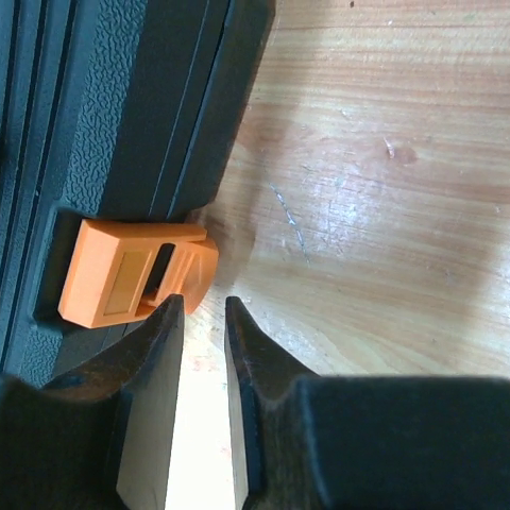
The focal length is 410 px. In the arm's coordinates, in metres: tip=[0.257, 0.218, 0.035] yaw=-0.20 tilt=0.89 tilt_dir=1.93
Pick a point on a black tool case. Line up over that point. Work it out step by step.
Black tool case: pixel (102, 105)
Spot straight below the gripper: (236, 293)
Gap right in the image ≈ -0.002 m
Gap up in the image ≈ 0.063 m
Image right, in the arm's axes = (cos(yaw), sin(yaw)) = (cos(-0.20), sin(-0.20)) = (0.980, -0.199)
Image up, in the arm's axes = (-sin(yaw), cos(yaw)) = (0.199, 0.980)
Move = gap right × image right + gap up × image up = -0.002 × (0.980, -0.199) + 0.063 × (0.199, 0.980) = (0.011, 0.062) m
Goal = tip + move = (0.257, 0.218) + (0.011, 0.062) = (0.268, 0.280) m
Length of the move = √(0.011² + 0.062²) = 0.063 m
Lined up before the move (within 0.02 m)? 0.063 ≥ 0.02, so no
